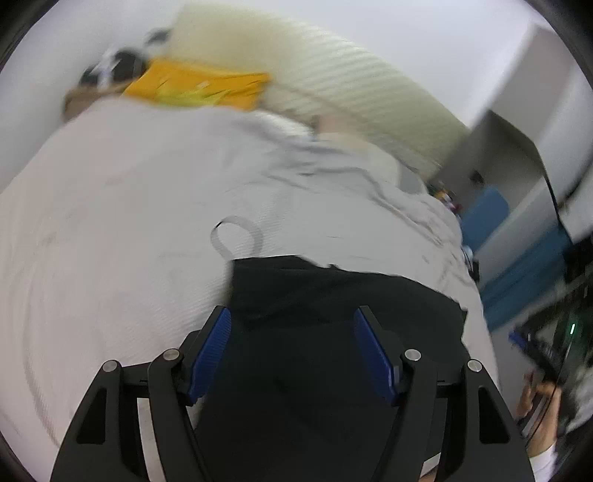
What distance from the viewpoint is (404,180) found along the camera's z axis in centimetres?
94.2

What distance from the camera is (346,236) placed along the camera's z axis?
23.51 inches

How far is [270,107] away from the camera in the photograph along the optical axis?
99.1 centimetres

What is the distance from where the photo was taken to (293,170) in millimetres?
655

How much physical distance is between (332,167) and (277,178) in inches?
8.59

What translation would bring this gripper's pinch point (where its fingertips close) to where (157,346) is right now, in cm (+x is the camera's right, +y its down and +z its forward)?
(-19.0, 10.3, 12.9)

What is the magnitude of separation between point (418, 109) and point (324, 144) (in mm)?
741

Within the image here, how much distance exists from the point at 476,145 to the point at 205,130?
1594mm

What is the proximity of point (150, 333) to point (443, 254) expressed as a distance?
955 millimetres

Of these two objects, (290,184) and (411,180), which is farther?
(411,180)

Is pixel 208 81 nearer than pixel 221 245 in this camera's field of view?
No

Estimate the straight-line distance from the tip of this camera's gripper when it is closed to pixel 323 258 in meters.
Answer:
0.39

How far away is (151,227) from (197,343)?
0.38 m

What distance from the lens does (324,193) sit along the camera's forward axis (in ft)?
2.21

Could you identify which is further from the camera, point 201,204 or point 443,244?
point 443,244

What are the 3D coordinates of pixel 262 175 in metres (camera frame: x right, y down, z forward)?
(-0.080, -0.191, 0.575)

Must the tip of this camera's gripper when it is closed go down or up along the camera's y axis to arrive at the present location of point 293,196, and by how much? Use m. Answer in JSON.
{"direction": "up", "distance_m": 0.175}

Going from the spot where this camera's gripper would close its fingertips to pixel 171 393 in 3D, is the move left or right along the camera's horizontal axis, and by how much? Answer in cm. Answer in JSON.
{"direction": "left", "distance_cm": 3.7}

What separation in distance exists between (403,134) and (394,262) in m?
0.88

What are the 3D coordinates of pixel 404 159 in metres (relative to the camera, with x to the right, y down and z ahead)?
(0.666, -0.534, 1.170)

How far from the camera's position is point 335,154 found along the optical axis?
727mm

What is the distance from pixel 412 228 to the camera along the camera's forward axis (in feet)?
2.52

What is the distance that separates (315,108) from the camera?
1.00 m

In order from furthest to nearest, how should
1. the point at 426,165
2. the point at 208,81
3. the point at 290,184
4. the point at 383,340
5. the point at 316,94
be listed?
the point at 426,165
the point at 316,94
the point at 208,81
the point at 290,184
the point at 383,340

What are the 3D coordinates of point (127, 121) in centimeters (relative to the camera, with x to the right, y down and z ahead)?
(-53.0, -41.1, 50.4)

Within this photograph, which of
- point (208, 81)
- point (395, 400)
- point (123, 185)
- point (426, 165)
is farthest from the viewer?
point (426, 165)

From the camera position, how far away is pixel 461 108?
927mm
